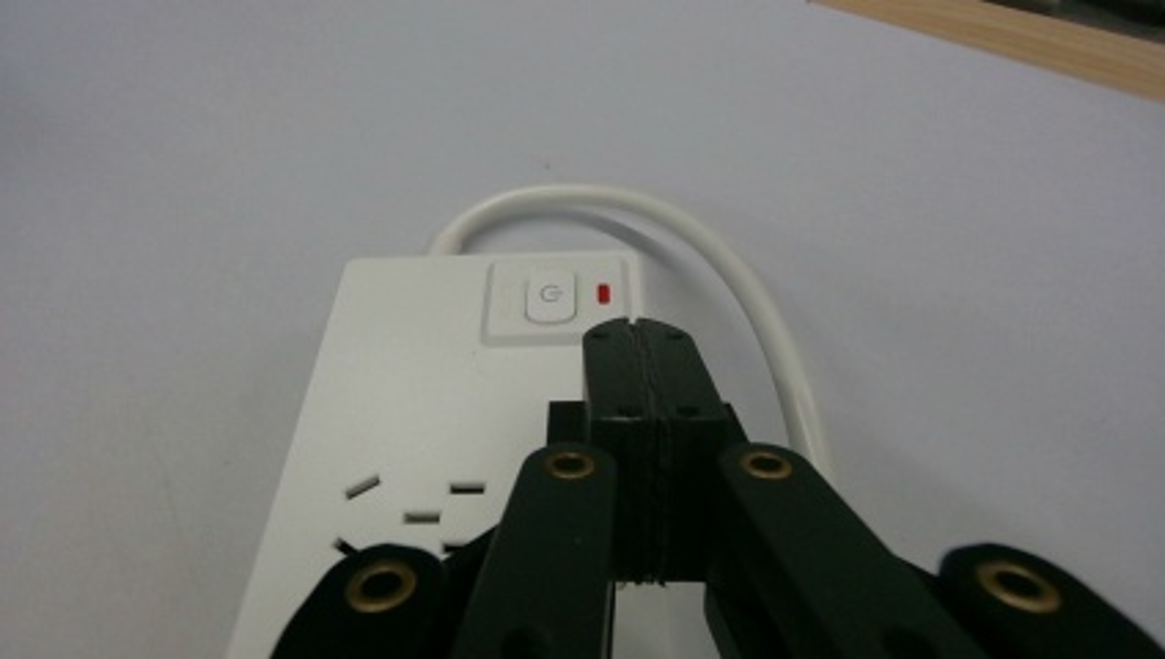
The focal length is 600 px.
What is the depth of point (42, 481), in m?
0.16
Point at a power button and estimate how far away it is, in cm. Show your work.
Location: (550, 306)
Opposite edges: (526, 296), (575, 296)
Size in the image = 575 - 526 = 49 px
True size ≈ 1.3 cm
Depth = focal length · true size / size in the image = 600 · 1.3 / 49 = 15.9 cm
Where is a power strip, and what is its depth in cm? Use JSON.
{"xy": [451, 352], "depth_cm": 15.0}
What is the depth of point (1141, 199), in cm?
20.6
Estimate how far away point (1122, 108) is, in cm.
23.6
